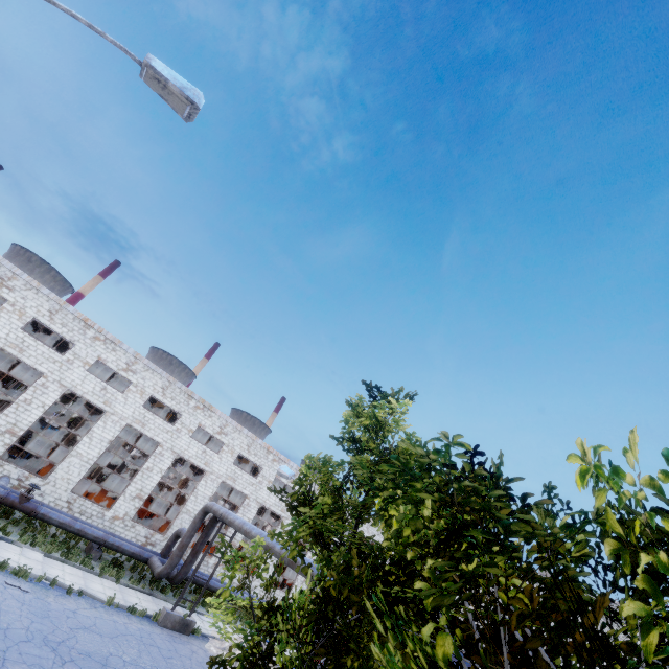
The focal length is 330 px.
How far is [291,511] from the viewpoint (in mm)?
7012

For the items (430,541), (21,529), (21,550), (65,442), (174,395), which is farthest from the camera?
(65,442)

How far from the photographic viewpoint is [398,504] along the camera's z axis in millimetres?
3691

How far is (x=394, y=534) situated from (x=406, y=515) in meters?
1.15

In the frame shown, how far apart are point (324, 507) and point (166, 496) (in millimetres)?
43647

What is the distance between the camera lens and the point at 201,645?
53.1ft

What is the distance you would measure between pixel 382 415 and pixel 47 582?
1663 centimetres

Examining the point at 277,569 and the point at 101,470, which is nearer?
the point at 277,569

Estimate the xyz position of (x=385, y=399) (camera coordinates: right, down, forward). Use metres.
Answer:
(1.30, 1.68, 8.61)

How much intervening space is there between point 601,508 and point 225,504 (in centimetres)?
7336

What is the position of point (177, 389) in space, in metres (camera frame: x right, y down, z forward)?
(-12.81, 4.47, 27.23)

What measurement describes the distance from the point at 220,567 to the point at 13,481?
52.1 ft

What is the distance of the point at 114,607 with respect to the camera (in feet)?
49.2

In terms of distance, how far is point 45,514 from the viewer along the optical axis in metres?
18.0

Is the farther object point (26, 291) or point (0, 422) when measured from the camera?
point (26, 291)

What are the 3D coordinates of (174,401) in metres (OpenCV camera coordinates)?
(-12.93, 5.43, 26.95)

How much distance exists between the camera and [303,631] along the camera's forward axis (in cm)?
550

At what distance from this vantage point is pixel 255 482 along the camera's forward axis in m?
30.2

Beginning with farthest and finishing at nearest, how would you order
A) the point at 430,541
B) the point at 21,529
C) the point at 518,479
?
the point at 21,529 > the point at 518,479 > the point at 430,541

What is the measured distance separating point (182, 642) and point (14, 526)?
1082cm

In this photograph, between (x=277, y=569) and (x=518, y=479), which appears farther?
(x=277, y=569)

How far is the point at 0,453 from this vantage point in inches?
800

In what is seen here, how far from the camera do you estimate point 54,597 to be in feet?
43.4
